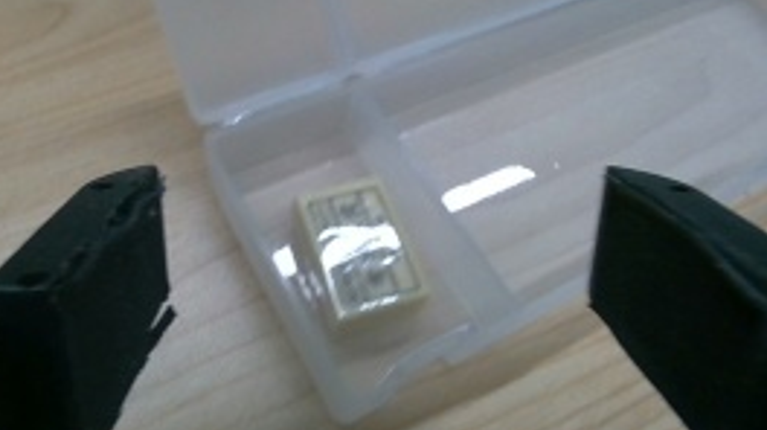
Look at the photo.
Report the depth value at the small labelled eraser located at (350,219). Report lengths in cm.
Around 15.4 cm.
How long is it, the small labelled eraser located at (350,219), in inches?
I'd say 1.3 in.
